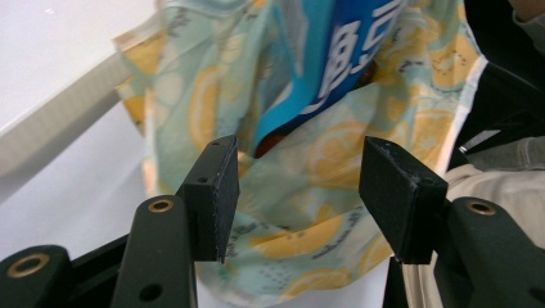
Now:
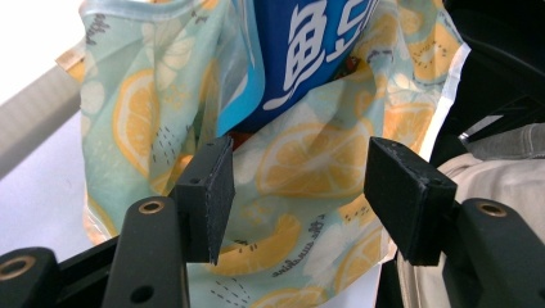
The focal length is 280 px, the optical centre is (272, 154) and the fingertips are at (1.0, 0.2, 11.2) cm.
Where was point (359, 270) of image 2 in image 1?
[380, 256]
